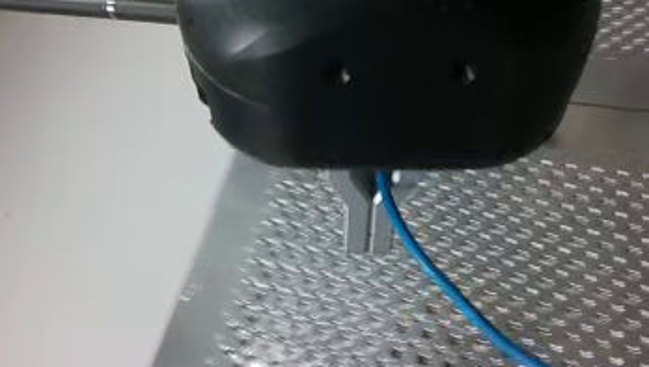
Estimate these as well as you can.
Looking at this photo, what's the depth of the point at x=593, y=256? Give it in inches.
17.3 inches

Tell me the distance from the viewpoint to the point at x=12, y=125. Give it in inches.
26.3 inches

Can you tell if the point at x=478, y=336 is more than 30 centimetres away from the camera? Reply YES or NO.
YES

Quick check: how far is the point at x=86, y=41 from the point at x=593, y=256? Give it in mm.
633 millimetres

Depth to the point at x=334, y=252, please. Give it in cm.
48.0 centimetres

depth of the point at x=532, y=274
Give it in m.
0.439 metres

